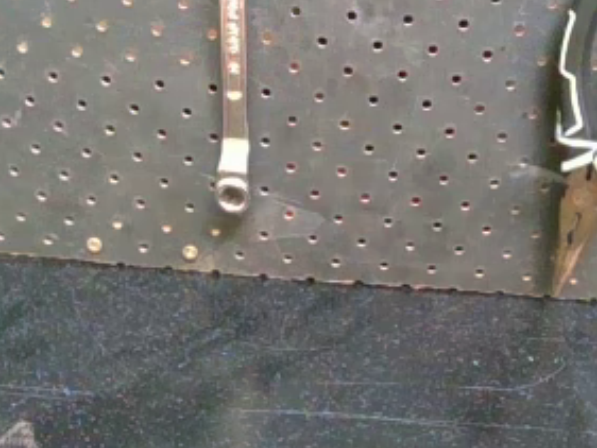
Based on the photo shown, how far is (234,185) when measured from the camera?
1.123ft

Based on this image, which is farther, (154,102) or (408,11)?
(154,102)

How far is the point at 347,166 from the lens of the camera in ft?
1.143

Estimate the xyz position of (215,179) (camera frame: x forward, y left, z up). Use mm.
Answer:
(360, 42, 23)

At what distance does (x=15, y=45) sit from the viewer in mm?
338

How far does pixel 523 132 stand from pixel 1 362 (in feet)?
0.879

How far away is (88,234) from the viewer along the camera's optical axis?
38.3cm

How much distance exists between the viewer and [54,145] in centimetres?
36.0

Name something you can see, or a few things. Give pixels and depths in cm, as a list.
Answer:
- wrench (232, 13): 31.0 cm

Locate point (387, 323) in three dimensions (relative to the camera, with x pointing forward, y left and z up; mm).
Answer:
(351, -46, -51)

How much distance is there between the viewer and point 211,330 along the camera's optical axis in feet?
1.139

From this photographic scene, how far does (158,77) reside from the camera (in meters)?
0.338

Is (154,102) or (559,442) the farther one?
(154,102)

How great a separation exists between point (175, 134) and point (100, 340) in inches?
4.18

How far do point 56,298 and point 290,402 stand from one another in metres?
0.139

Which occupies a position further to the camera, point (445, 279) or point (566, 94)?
point (445, 279)

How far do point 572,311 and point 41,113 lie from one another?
0.294 m

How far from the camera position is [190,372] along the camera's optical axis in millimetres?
322
